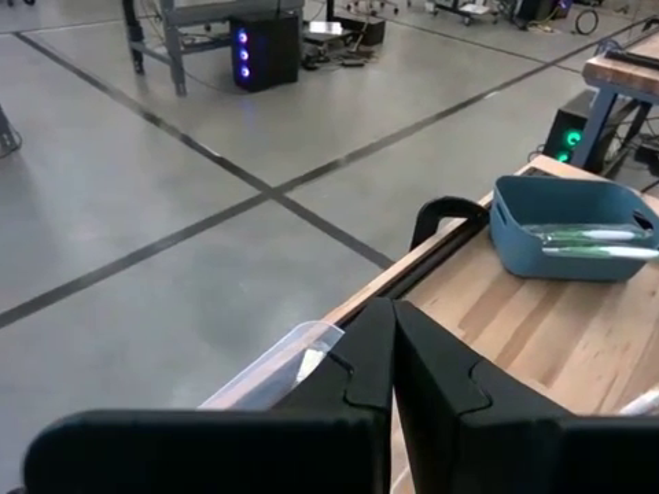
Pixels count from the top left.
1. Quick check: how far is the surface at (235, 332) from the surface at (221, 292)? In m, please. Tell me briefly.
About 0.22 m apart.
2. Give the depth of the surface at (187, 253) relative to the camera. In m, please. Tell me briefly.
Its depth is about 1.93 m.
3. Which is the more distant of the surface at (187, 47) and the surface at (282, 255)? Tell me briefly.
the surface at (187, 47)
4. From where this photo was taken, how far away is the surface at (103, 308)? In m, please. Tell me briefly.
I'd say 1.66 m.
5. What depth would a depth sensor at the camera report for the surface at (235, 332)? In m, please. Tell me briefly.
Estimated at 1.59 m.
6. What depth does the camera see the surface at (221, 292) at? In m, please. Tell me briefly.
Roughly 1.75 m from the viewpoint.
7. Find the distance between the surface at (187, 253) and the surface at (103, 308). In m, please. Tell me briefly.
~0.40 m
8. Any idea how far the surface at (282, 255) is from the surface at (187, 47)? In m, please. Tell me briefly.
Around 2.17 m, point to point.
